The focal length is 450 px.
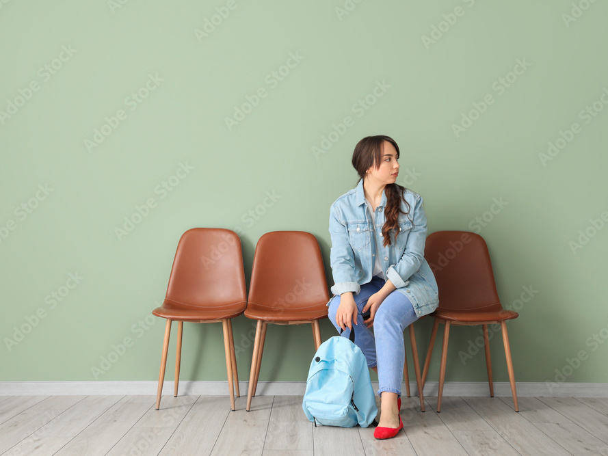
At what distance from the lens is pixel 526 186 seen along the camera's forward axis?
2452 millimetres

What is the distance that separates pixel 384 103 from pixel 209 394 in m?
1.83

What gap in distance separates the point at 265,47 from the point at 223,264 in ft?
3.92

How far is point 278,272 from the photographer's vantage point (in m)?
2.39

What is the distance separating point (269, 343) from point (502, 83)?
1.88 m

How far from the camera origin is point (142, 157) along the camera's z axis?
2.47 m

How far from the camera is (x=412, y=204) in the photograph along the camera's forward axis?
7.01 ft

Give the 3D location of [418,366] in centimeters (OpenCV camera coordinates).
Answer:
(56, 68, 222)

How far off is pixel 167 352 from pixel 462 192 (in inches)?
70.2

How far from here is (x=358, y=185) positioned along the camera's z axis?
7.24ft

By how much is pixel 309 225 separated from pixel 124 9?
1543mm

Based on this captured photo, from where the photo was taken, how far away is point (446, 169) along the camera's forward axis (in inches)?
96.6

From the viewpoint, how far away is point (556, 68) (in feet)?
7.98

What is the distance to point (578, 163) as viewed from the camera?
8.03 feet

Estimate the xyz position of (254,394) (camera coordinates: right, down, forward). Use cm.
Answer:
(-26, 87, 237)

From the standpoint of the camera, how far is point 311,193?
8.11ft

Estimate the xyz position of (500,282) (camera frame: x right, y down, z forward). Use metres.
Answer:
(1.07, 0.29, 2.46)

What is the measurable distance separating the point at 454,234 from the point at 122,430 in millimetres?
1851
